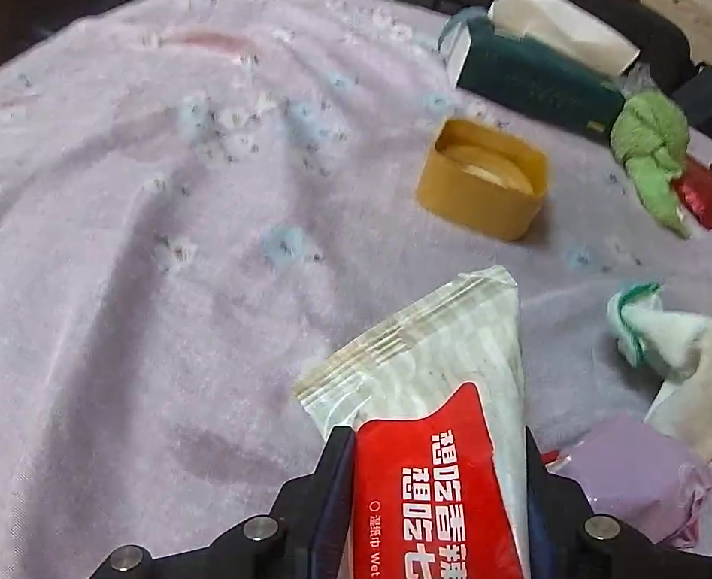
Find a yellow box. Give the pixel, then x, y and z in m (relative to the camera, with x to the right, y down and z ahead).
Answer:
[484,181], at (0.060, -0.052, 0.210)

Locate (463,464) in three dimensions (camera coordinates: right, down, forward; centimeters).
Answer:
(2.2, 3.7, 9.2)

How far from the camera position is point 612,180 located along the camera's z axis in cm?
30.5

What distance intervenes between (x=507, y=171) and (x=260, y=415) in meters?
0.195

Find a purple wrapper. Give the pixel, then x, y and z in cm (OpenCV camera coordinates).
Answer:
(638,482), at (8.2, 5.7, 10.9)

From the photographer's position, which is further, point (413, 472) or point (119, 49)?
point (119, 49)

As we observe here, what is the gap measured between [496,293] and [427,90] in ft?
0.853

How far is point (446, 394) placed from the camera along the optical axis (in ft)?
0.360

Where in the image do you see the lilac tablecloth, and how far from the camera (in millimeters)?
(97, 271), 159 millimeters

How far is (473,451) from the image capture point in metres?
0.093

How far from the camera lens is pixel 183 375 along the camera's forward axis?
145 millimetres

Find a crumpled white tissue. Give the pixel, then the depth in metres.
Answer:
(691, 362), 0.138 metres

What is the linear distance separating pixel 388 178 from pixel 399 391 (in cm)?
15.1

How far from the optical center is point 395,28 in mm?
429

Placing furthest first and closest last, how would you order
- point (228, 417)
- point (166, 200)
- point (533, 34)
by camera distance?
point (533, 34), point (166, 200), point (228, 417)

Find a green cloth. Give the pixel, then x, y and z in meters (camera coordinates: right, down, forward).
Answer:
(649, 143), at (0.229, -0.122, 0.303)

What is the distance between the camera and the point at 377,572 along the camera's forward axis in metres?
0.078

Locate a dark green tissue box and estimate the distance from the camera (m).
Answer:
(533, 76), 0.320 m

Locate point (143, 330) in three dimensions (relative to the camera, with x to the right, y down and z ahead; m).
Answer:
(-0.076, 0.013, 0.152)

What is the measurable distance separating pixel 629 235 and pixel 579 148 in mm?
103

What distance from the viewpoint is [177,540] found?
110 mm

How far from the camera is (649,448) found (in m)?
0.118

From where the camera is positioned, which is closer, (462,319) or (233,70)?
(462,319)
